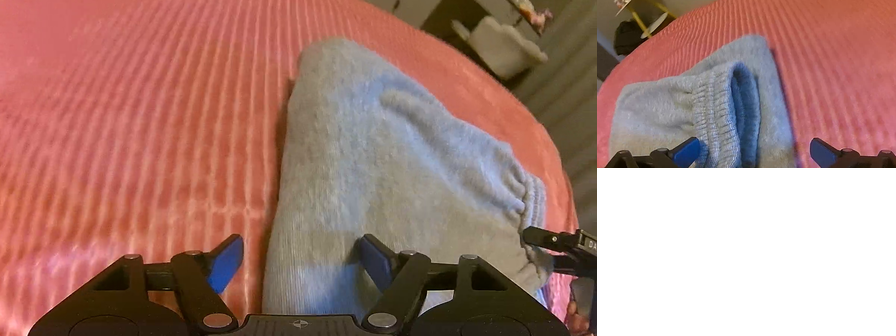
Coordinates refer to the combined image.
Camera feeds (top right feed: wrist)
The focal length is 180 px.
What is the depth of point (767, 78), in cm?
18.9
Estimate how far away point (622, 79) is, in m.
0.504
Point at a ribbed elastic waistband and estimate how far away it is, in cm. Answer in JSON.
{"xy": [716, 117], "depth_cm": 13.1}
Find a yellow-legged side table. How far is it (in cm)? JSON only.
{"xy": [654, 25], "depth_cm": 153.3}
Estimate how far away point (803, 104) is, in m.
0.185
